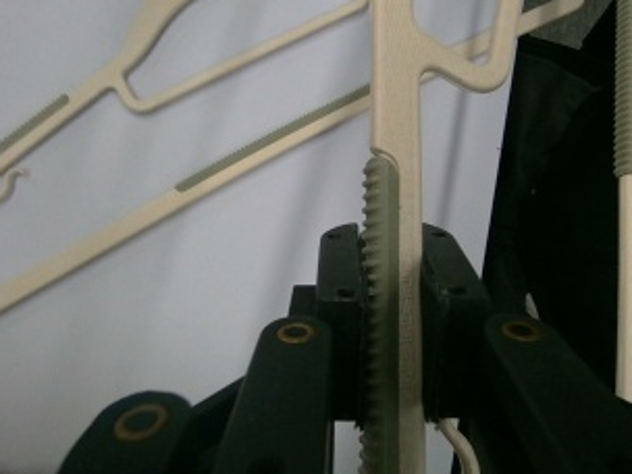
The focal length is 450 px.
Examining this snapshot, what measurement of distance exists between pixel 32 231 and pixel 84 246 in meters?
0.03

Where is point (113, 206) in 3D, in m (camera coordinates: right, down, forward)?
(-0.105, -0.016, 0.238)

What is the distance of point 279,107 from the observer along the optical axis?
0.25 metres

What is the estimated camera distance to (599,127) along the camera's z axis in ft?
1.15

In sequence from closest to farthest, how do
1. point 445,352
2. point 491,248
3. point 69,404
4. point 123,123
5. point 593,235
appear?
point 445,352, point 69,404, point 123,123, point 593,235, point 491,248

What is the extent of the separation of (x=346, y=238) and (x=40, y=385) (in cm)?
19.4

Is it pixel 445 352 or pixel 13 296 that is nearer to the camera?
pixel 445 352

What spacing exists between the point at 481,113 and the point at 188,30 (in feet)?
0.57

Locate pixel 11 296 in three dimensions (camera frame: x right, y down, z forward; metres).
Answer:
(-0.148, 0.029, 0.226)

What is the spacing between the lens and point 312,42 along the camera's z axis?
0.26 meters

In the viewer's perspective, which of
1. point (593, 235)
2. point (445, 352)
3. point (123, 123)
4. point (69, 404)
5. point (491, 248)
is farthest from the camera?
point (491, 248)

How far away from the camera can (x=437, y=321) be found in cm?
7.9

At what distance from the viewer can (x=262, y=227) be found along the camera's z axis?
24.2cm

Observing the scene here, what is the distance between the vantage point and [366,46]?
0.26 meters

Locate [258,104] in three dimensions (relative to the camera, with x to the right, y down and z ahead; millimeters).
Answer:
(-31, -73, 252)

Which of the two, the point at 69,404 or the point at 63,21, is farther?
the point at 63,21

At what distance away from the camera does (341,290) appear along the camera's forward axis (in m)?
0.08

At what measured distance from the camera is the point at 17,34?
0.25 m

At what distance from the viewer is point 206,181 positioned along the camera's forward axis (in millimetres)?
240

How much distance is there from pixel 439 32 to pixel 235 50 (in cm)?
12.1

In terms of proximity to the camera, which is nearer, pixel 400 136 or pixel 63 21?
pixel 400 136

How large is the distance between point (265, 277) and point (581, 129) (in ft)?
0.97

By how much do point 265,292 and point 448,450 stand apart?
0.403 ft
